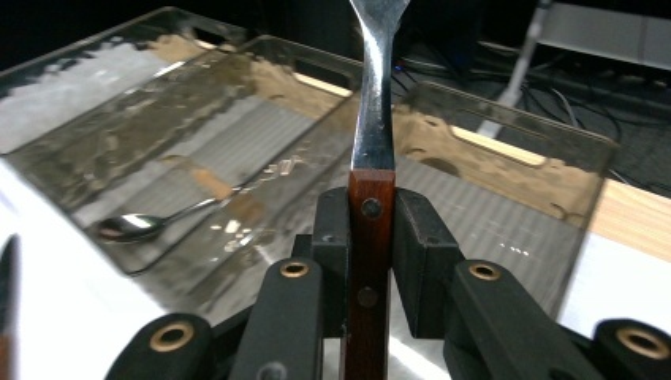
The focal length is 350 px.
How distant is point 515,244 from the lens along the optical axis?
27.1 centimetres

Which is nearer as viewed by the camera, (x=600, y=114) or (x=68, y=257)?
(x=68, y=257)

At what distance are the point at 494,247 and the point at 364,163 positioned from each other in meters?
0.221

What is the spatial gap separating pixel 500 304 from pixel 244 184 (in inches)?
7.62

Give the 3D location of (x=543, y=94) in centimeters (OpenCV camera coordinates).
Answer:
(91.9, -42.2, 150.6)

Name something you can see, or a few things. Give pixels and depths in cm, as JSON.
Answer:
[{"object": "wooden-handled metal utensil", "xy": [369, 190], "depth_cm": 8.9}, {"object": "metal spoon", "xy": [149, 220], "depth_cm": 29.5}]

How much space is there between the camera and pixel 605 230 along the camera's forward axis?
0.274 m

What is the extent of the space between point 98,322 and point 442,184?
297 millimetres

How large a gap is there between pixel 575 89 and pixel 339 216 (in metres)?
1.857

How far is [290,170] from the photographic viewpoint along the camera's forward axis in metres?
0.263

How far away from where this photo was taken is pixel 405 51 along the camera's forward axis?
1.725 metres

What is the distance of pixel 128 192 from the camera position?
1.095ft

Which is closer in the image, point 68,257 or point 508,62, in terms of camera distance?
point 68,257

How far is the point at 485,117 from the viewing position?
288 millimetres

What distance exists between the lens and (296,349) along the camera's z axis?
0.048 m

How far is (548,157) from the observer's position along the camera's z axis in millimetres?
272

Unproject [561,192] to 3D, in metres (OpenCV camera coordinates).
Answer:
(0.187, 0.002, 0.283)

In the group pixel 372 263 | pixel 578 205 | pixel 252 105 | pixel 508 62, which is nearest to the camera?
pixel 372 263
